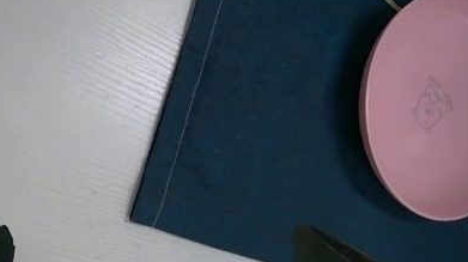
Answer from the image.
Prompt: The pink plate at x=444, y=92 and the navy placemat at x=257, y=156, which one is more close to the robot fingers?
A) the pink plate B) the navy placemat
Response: B

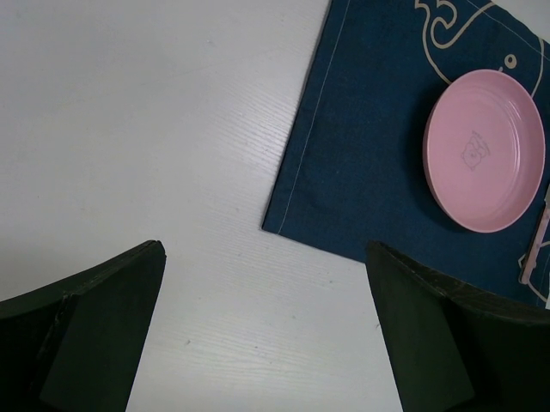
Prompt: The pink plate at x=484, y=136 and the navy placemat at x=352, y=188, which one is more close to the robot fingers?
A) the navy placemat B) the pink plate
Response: A

